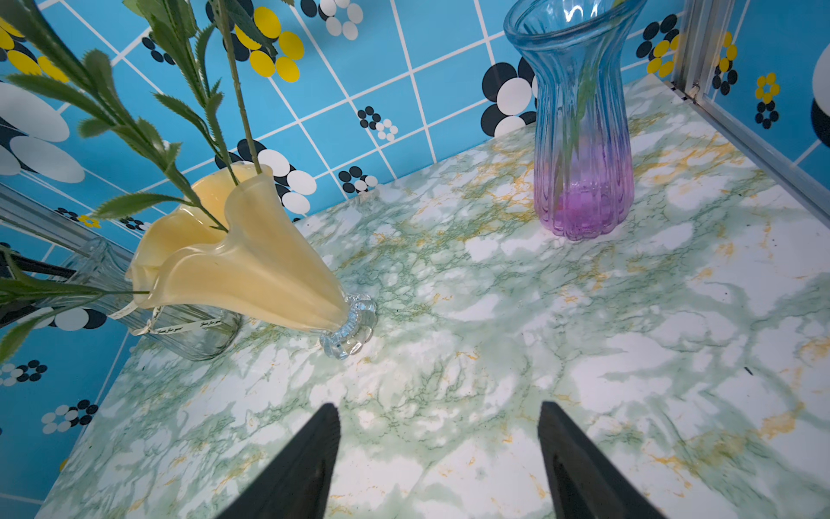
Is the fingertip distance to the purple-blue vase at <566, 35> shorter than 500 millimeters?
Yes
Do you know how far the fingertips are from the yellow vase at <255, 271> (mm)?
223
